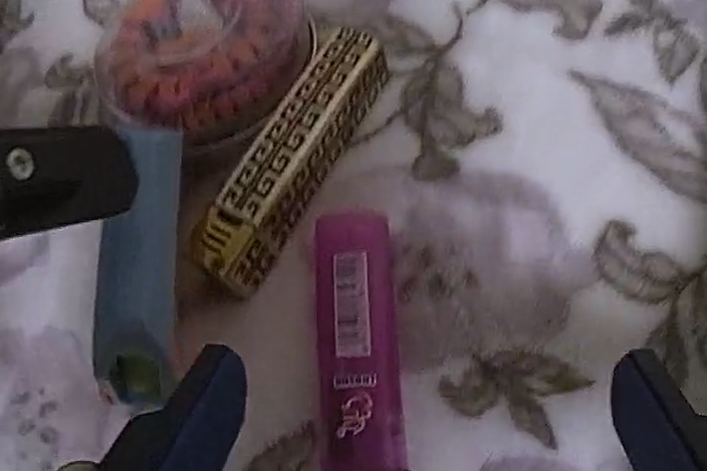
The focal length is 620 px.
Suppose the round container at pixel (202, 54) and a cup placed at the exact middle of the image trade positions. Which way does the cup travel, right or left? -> left
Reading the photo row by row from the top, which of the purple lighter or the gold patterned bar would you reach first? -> the gold patterned bar
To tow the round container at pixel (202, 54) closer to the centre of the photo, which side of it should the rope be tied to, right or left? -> right
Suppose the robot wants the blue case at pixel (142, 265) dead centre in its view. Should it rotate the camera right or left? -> left
